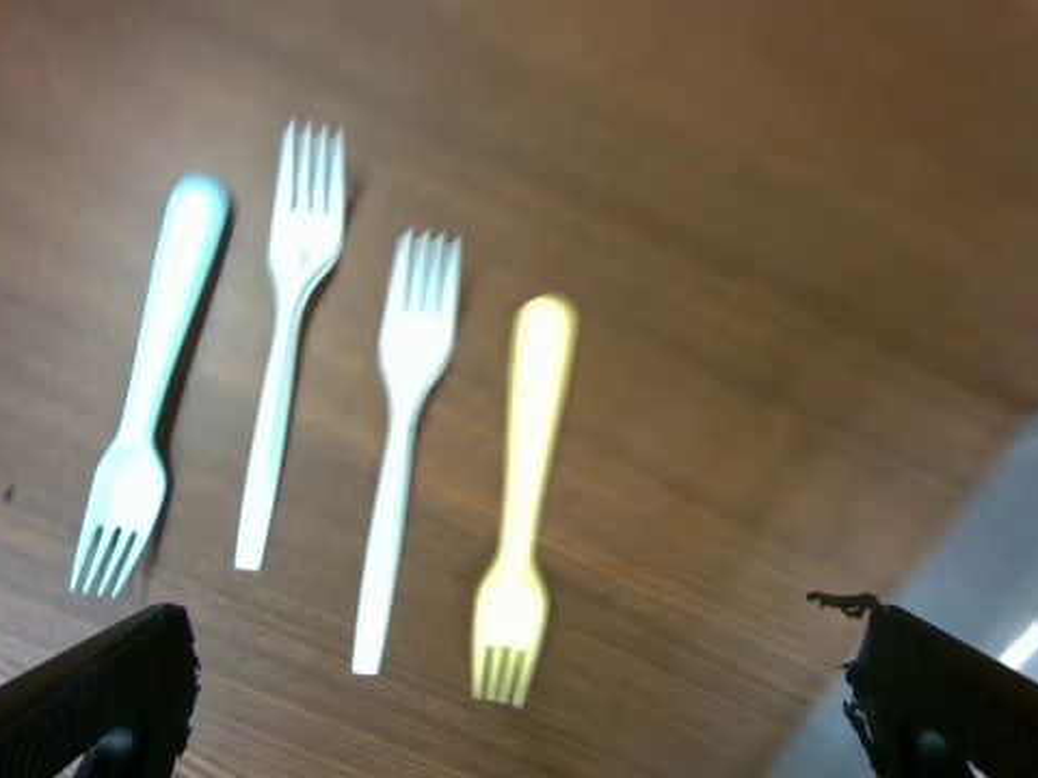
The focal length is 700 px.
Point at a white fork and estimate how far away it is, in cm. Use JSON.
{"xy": [427, 273], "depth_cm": 28.5}
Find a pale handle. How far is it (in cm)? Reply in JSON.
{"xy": [546, 320], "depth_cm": 28.8}
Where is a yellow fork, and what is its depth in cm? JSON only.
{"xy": [513, 595], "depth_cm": 27.3}
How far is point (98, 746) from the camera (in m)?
0.076
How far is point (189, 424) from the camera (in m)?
0.268
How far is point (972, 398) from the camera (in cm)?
31.3
